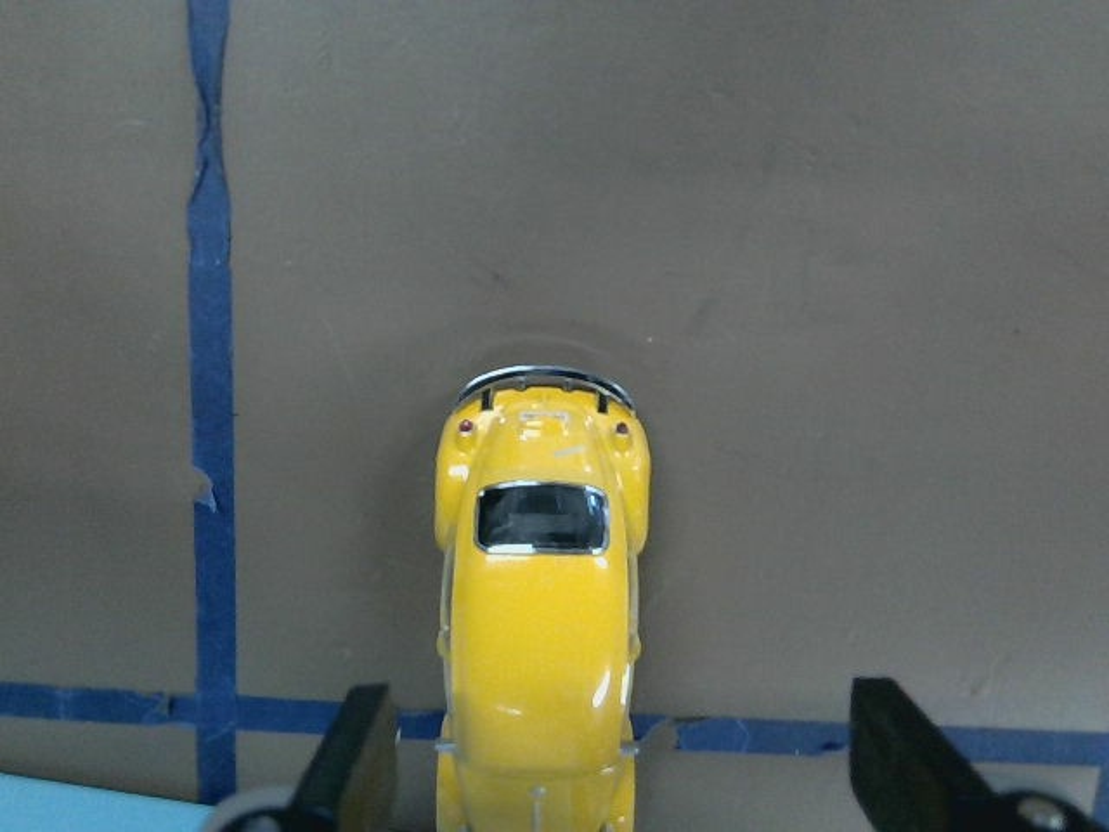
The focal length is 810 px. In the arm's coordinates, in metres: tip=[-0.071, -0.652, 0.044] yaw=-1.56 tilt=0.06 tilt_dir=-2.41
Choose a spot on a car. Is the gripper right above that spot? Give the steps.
Car: pixel (544, 458)
Going straight down, the gripper lands at: (615, 699)
Offset right in the picture ≈ -0.013 m
Offset up in the picture ≈ 0.047 m
Picture right, in the arm's axes = (cos(yaw), sin(yaw)) = (cos(-1.56), sin(-1.56)) = (0.011, -1.000)
Picture up, in the arm's axes = (-sin(yaw), cos(yaw)) = (1.000, 0.011)
Move = offset right * picture right + offset up * picture up = -0.013 * (0.011, -1.000) + 0.047 * (1.000, 0.011) = (0.047, 0.014) m
Target = tip + move = (-0.071, -0.652) + (0.047, 0.014) = (-0.024, -0.638) m
Length of the move = sqrt(0.047^2 + 0.014^2) = 0.049 m
Lined up (within 0.02 m)? 0.049 >= 0.02, so no
